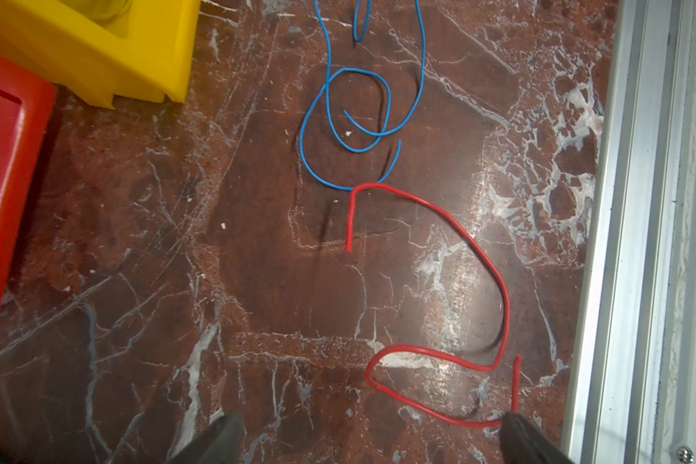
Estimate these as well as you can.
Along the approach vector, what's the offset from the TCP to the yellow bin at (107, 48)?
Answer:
Still 0.100 meters.
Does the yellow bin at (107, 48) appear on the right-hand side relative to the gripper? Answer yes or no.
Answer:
No
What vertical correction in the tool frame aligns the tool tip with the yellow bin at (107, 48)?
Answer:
You'd move 0.109 meters up.
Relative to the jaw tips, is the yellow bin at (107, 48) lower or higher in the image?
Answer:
In the image, the yellow bin at (107, 48) appears higher than the jaw tips.
